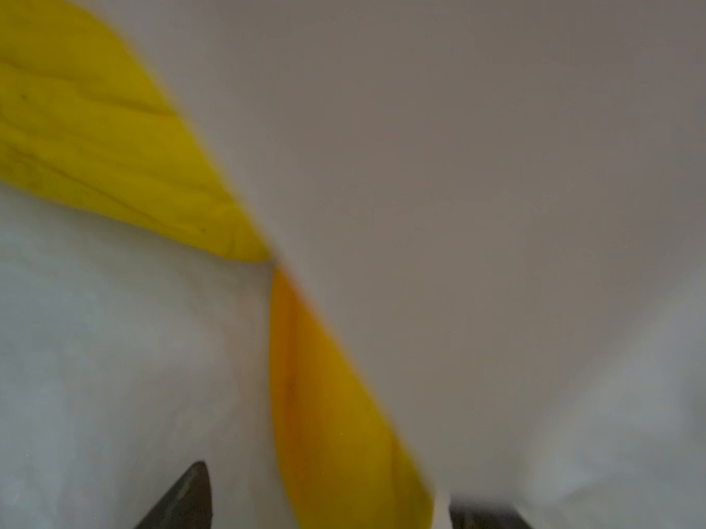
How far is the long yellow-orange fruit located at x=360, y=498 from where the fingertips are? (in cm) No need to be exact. 2 cm
